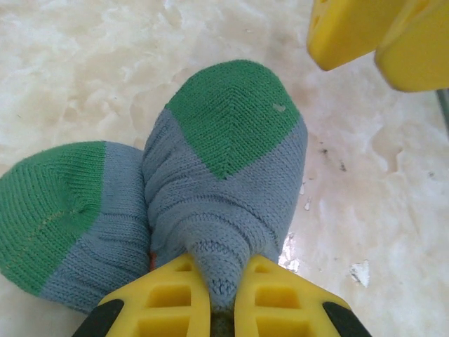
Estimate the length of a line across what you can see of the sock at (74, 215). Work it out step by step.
Actual span ≈ 6.4 cm
Endpoints: (74, 144), (74, 308)
Span in pixels = 308 - 144 = 164 px
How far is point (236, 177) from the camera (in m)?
0.091
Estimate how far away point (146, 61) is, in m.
0.184
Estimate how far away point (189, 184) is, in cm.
9.6
